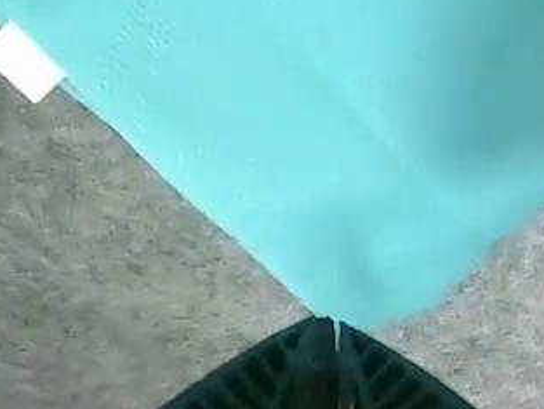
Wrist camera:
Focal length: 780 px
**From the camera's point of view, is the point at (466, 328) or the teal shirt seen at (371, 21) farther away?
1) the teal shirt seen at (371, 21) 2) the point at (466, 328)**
2

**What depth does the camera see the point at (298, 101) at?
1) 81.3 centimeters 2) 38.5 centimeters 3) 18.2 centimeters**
3

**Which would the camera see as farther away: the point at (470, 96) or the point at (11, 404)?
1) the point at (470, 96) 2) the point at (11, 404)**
2

